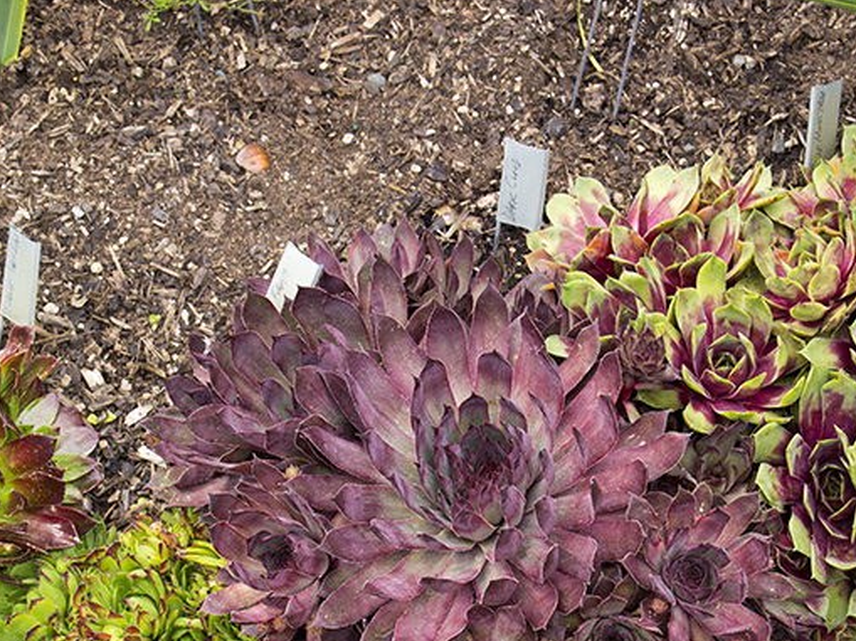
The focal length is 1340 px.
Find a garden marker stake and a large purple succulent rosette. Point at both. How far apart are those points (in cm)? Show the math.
Garden marker stake: at (19, 281), depth ≈ 84.8 cm
Large purple succulent rosette: at (480, 476), depth ≈ 61.1 cm
Offset in the image plane ≈ 31.4 cm
Depth offset = 84.8 − 61.1 = 23.7 cm
Distance = √(offset in the image plane² + depth offset²) = √(31.4² + 23.7²) = 39.3 cm
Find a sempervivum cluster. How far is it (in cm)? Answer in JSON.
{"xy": [493, 556], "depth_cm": 59.8}
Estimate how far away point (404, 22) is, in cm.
97.4
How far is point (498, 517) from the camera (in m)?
0.602
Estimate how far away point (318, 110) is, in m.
0.957
